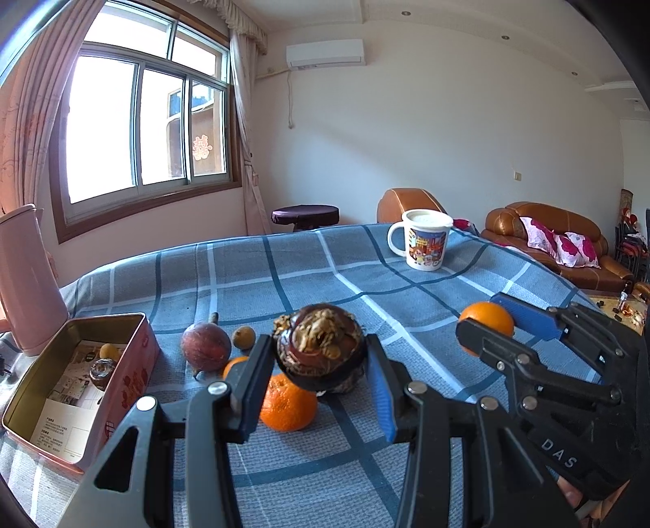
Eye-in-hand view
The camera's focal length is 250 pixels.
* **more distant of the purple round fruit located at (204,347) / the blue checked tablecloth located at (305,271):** the blue checked tablecloth
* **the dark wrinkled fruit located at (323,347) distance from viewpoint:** 10 centimeters
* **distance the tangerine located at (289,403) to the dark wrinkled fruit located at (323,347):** 8 centimeters
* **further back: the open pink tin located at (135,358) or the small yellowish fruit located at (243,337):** the small yellowish fruit
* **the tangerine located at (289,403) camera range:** 15 centimeters
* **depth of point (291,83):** 199 centimeters
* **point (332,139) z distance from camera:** 220 centimeters
